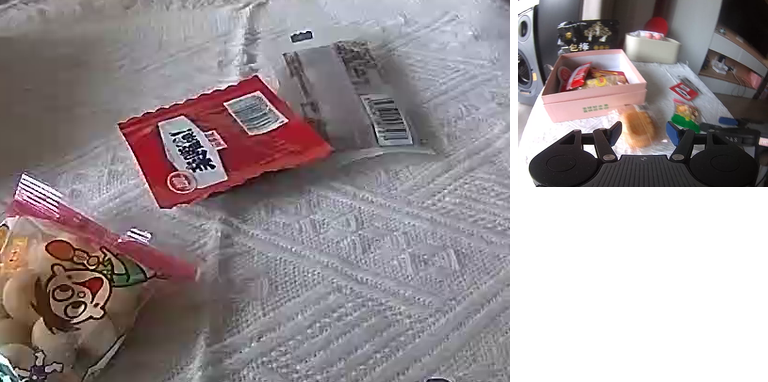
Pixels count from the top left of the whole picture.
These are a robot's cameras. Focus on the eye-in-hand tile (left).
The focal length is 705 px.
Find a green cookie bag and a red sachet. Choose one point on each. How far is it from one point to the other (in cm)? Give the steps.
Green cookie bag: at (26, 315), depth ~ 17.9 cm
Red sachet: at (219, 145), depth ~ 25.0 cm
Difference across the image ~ 7.2 cm
Depth difference = 25.0 - 17.9 = 7.1 cm
Distance = sqrt(difference across the image**2 + depth difference**2) = sqrt(7.2**2 + 7.1**2) = 10.1 cm
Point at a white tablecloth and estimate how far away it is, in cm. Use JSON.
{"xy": [414, 295], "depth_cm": 19.1}
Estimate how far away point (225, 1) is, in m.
0.39
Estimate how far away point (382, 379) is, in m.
0.17
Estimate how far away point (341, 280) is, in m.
0.20
